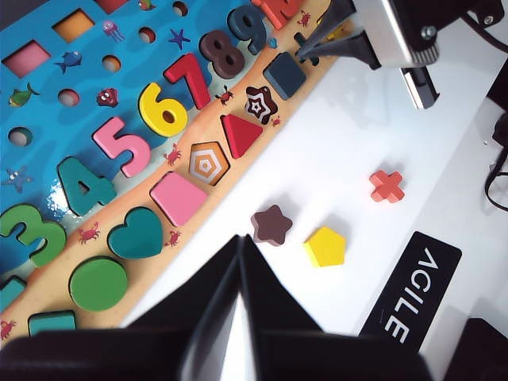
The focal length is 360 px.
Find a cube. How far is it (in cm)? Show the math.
Position in the image: (284, 76)
Opposite edges: (273, 60), (296, 90)
Span in the image = sqrt((296 - 273)^2 + (90 - 60)^2) = 38 px
True span ≈ 3.4 cm
Distance = focal length * true span / span in the image = 360 * 3.4 / 38 = 32.2 cm
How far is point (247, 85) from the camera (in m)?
0.313
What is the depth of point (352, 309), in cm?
31.4
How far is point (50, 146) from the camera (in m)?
0.233
